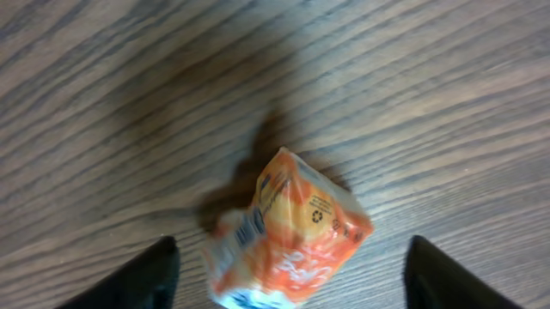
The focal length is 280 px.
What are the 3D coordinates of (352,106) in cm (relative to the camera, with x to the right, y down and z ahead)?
(3.5, -2.2, 12.6)

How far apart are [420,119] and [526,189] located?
7.9cm

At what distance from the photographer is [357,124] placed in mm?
130

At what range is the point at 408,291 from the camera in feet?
0.281

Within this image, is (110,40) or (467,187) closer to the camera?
(110,40)

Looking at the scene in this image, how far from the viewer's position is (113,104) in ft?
0.390

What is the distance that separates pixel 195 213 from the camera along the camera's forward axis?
0.465 feet

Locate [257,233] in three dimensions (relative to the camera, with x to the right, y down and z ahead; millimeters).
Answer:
(-7, 31, 113)

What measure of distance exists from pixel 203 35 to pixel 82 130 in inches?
2.70

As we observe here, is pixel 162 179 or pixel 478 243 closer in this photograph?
pixel 162 179

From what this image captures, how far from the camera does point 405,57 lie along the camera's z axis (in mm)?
120

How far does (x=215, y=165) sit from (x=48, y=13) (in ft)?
0.284

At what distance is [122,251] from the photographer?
0.148m

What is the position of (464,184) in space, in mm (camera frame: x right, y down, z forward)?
(100, 16, 146)

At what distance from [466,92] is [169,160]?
0.141 metres

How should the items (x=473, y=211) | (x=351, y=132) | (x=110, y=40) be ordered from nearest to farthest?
(x=110, y=40)
(x=351, y=132)
(x=473, y=211)

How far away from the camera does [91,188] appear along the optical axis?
133 millimetres

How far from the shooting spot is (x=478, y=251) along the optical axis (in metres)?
0.165

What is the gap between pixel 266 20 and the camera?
0.363ft

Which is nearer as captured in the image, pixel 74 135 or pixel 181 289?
pixel 74 135

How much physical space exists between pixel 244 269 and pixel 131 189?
0.068 meters

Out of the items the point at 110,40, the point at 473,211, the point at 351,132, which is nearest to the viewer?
the point at 110,40

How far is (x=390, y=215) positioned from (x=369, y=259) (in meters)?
0.031
